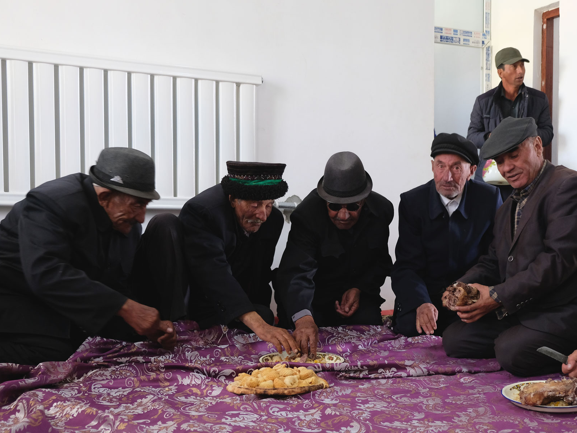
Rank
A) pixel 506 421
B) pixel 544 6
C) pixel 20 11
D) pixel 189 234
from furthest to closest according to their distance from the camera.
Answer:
pixel 544 6 → pixel 20 11 → pixel 189 234 → pixel 506 421

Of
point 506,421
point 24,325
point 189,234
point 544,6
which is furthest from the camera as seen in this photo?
point 544,6

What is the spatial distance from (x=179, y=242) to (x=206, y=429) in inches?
53.1

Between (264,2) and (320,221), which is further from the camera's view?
(264,2)

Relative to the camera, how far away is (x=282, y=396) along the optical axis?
2.04 meters

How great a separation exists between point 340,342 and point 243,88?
2129mm

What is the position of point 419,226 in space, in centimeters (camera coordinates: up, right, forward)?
(-6, 81, 337)

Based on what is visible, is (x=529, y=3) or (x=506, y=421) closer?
(x=506, y=421)

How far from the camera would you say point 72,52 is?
369 centimetres

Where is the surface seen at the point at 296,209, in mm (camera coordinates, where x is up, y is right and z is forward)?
(41, 47, 3340)

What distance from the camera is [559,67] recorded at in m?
6.01

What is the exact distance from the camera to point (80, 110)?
12.1 ft

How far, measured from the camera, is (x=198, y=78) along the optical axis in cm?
399

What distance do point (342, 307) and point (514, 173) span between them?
1.30m

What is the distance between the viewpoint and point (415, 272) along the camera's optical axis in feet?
11.0

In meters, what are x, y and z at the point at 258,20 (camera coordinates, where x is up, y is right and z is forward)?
(1.52, -0.23, 4.27)

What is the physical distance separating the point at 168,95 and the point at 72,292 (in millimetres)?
1957

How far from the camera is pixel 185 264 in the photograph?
115 inches

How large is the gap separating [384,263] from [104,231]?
177 cm

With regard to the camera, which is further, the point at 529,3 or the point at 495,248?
the point at 529,3

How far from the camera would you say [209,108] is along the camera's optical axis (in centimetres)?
403

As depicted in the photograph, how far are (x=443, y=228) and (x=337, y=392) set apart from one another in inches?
60.4

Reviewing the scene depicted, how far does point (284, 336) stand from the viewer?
2434 mm
